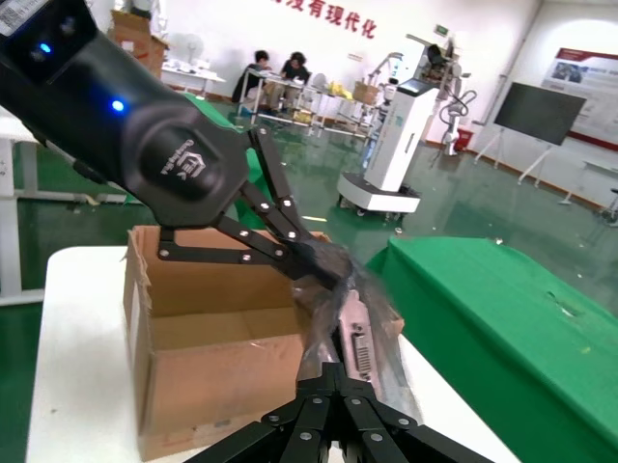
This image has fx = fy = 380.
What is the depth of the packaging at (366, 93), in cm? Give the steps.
Physical size: about 36.2 cm
Endpoints: (354, 89), (376, 97)
Size in pixels = sqrt((376 - 354)^2 + (97 - 89)^2) = 23 px
Depth = focal length * physical size / size in pixels = 380 * 36.2 / 23 = 598.1 cm
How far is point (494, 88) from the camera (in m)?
6.99
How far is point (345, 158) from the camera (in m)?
4.96
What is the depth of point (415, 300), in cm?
110.4
